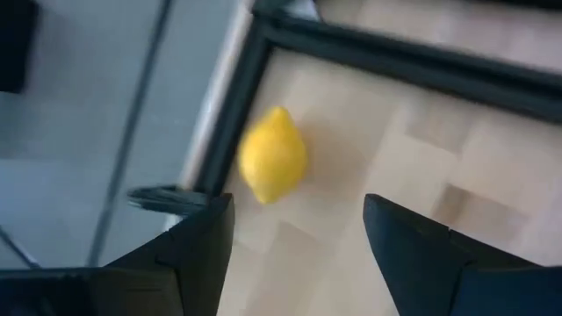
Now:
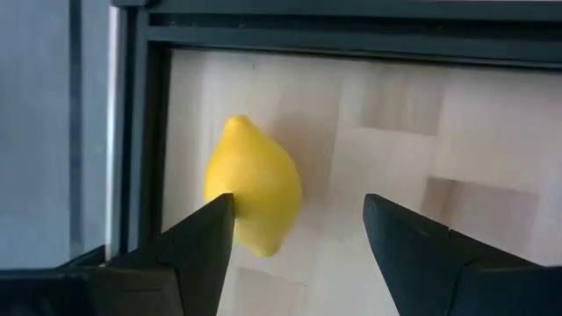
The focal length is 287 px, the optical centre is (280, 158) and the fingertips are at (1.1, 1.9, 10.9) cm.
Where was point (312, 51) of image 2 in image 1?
[382, 71]
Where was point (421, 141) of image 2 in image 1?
[446, 156]
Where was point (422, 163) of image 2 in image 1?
[444, 172]
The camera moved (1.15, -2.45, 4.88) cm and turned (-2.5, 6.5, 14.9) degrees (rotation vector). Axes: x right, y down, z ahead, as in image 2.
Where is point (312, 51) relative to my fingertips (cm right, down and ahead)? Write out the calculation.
Same point in image 1: (382, 71)
Lens distortion: small
Corrected for the turn = (382, 71) rotated by (2.5, -6.5, -14.9) degrees = (322, 41)
Shift in x = 322 - 312 = 10 px
Pixels from centre = 322 - 280 = 42 px
Depth = (focal length * move right - pixels from centre * move ahead) / shift = (287 * 1.15 - 42 * 4.88) / 10 = (330.05 - 204.96) / 10 = 125.09 / 10 = 12.5 cm
Right of the camera = (x - centre x) * depth / focal length = (312 - 280) * 12.5 / 287 = 1.4 cm
Down from the camera = (y - centre y) * depth / focal length = (51 - 158) * 12.5 / 287 = -4.7 cm
From the fingertips = (right, down, depth) - fingertips = (1.4, -4.7, 12.5) - (1.1, 1.9, 10.9) = (0.3, -6.6, 1.6) cm
If I closed now, would that point be between the fingertips? no
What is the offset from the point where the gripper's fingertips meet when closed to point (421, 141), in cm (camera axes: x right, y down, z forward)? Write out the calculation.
Same point in image 1: (446, 156)
Lens distortion: small
Corrected for the turn = (446, 156) rotated by (2.5, -6.5, -14.9) degrees = (399, 108)
Shift in y = 108 - 141 = -33 px
Pixels from centre = 108 - 158 = -50 px
Depth = (focal length * move down - pixels from centre * move ahead) / shift = (287 * (-2.45) - (-50) * 4.88) / (-33) = (-703.15 - (-244)) / (-33) = -459.15 / (-33) = 13.9 cm
Right of the camera = (x - centre x) * depth / focal length = (421 - 280) * 13.9 / 287 = 6.8 cm
Down from the camera = (y - centre y) * depth / focal length = (141 - 158) * 13.9 / 287 = -0.8 cm
From the fingertips = (right, down, depth) - fingertips = (6.8, -0.8, 13.9) - (1.1, 1.9, 10.9) = (5.7, -2.7, 3.0) cm
If I closed now, would that point be between the fingertips? no
